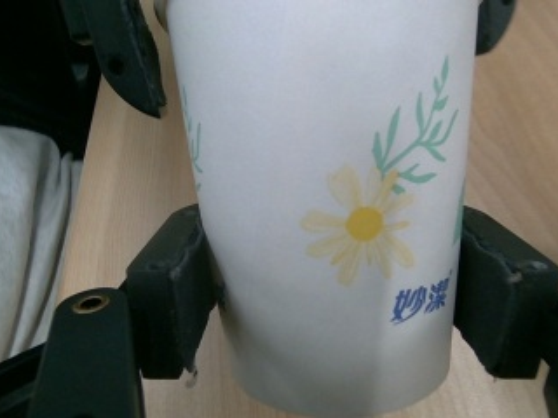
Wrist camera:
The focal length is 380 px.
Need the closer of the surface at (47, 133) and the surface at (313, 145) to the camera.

The surface at (313, 145).

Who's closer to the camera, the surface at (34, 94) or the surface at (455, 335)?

The surface at (455, 335).

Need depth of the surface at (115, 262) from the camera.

Around 211 mm.

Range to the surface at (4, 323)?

Around 189 mm.

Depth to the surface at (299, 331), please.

Around 73 mm.

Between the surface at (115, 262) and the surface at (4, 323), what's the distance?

Around 56 mm.

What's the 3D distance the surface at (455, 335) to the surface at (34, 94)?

Around 334 mm.

